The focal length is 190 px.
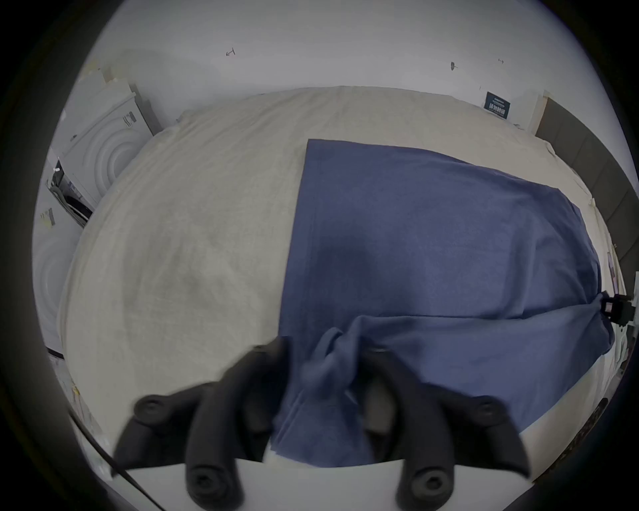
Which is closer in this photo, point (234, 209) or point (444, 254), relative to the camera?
point (444, 254)

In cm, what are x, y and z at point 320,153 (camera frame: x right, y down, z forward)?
(0.1, -14.0, 23.2)

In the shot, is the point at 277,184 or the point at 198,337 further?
the point at 277,184

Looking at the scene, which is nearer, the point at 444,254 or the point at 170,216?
the point at 444,254

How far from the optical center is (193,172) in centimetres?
26.0

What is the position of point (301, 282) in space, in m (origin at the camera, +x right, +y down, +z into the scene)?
(-0.015, 0.021, 0.148)

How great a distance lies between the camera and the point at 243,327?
0.134 meters

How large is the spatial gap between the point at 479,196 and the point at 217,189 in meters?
0.348

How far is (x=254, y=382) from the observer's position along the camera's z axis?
0.066 metres

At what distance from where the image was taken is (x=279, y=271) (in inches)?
6.08

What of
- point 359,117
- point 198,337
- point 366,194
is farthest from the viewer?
point 359,117

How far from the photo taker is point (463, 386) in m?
0.092

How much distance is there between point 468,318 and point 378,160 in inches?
8.11

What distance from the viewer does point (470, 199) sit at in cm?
17.7

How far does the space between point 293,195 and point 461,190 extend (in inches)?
8.14

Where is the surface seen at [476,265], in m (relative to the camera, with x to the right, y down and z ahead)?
(0.148, 0.009, 0.139)

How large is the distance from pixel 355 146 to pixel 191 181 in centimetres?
26.2

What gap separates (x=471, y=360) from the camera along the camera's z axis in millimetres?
101

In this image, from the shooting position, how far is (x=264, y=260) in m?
0.160

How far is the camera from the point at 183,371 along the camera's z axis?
11.6 centimetres

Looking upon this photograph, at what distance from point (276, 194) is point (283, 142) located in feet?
0.421

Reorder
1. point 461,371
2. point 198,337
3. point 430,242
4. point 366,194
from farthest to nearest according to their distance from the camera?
point 366,194 > point 430,242 > point 198,337 > point 461,371
